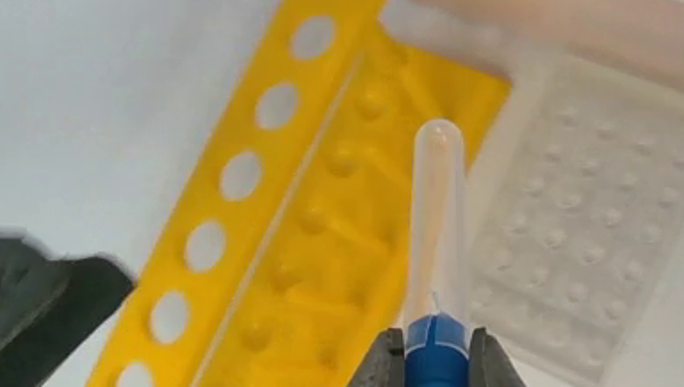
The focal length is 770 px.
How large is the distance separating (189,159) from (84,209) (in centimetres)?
7.0

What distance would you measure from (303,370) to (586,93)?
189 millimetres

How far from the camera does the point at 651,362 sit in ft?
1.05

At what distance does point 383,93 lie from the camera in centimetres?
39.1

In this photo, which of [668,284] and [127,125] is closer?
[668,284]

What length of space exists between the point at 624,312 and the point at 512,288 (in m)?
0.05

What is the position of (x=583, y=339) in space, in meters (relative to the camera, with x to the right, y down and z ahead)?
(0.109, 0.066, 0.334)

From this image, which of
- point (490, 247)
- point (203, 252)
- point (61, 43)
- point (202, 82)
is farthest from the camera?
point (61, 43)

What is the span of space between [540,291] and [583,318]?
0.02 m

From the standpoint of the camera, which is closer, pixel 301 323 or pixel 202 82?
pixel 301 323

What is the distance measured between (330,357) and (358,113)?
12.2 centimetres

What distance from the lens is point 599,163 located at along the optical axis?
1.148 feet

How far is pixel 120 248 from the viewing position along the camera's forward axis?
0.44m

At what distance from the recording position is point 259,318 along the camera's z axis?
1.261ft

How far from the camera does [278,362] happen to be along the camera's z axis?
0.37m

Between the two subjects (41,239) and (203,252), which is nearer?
(203,252)

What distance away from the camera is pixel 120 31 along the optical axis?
0.48m

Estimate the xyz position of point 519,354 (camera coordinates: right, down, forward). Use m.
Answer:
(0.082, 0.074, 0.344)

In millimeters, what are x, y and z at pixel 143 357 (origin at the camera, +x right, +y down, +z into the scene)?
(-78, 66, 314)

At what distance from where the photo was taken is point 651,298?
0.33 metres

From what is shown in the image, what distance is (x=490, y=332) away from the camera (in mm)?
350

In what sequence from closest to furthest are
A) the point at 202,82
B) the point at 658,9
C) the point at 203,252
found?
the point at 658,9 < the point at 203,252 < the point at 202,82

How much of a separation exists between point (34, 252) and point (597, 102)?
0.28 metres
